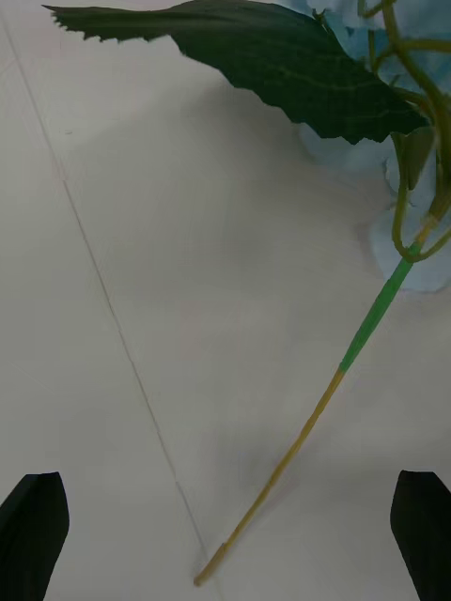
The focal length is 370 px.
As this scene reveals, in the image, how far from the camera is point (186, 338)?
174mm

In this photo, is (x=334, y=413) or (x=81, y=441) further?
(x=81, y=441)

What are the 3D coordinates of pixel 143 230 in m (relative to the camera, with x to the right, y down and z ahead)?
(-0.035, -0.032, 0.167)

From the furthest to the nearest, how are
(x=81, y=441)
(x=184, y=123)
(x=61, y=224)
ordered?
(x=81, y=441) → (x=61, y=224) → (x=184, y=123)

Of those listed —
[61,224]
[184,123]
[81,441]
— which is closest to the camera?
[184,123]

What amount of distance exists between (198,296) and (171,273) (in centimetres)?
1.6

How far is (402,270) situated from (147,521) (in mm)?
182

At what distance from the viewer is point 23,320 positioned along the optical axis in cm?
18.9

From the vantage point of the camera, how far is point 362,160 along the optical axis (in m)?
0.144

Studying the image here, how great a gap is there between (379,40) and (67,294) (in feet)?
0.551

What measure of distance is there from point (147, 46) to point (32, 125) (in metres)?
0.063

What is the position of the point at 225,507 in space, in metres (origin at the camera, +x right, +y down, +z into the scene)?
(0.002, 0.106, 0.188)

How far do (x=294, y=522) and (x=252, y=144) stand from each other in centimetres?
17.9

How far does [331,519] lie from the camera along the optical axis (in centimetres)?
17.8

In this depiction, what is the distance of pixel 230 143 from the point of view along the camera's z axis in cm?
15.3

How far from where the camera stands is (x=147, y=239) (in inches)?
6.62

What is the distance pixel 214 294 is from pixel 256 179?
52 millimetres

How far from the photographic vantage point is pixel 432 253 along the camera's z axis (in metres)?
0.145

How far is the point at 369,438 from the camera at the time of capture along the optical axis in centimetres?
16.6

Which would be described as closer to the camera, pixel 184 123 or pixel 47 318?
pixel 184 123

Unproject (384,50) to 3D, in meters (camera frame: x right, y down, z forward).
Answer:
(0.059, -0.091, 0.131)

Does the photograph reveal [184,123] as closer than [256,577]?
Yes

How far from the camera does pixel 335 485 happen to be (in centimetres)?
17.4
